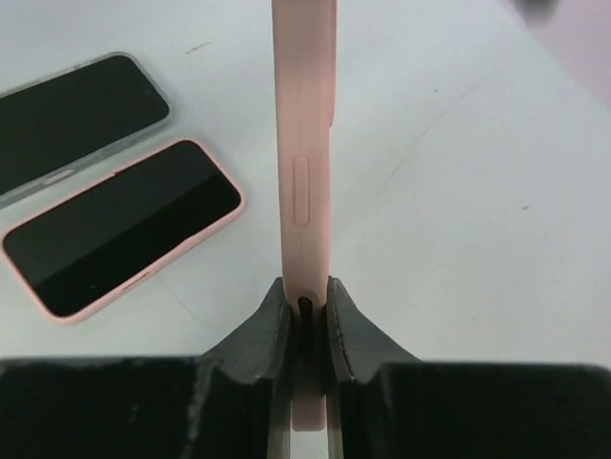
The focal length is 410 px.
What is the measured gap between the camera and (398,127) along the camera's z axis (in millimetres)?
398

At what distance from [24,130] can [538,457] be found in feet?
1.13

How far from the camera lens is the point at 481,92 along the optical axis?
1.488 feet

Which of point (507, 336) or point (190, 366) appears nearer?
point (190, 366)

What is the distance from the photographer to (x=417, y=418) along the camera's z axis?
0.03m

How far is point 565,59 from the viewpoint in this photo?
1.634ft

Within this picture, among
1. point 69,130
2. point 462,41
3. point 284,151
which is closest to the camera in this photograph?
point 284,151

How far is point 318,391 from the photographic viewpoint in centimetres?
12.1

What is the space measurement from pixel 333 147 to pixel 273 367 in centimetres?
31.4

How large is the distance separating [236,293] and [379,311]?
0.365 feet

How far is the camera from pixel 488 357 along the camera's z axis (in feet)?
1.07

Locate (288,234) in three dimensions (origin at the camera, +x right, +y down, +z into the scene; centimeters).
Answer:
(-0.4, 0.1, 10.8)

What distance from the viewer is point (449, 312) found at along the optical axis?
0.33 metres

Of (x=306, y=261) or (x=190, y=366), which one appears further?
(x=306, y=261)

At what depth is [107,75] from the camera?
322 mm

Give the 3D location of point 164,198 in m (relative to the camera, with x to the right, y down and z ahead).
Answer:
(-0.101, -0.022, 0.295)

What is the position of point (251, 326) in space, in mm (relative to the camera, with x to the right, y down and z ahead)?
(-13, 23, 97)

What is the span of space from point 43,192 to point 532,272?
0.41 m

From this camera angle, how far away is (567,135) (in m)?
0.47

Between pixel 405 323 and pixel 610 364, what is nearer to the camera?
pixel 405 323

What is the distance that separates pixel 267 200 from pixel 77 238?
136 millimetres

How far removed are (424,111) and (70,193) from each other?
32.7 centimetres

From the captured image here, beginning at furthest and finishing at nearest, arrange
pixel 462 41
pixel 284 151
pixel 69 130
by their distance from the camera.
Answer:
pixel 462 41
pixel 69 130
pixel 284 151
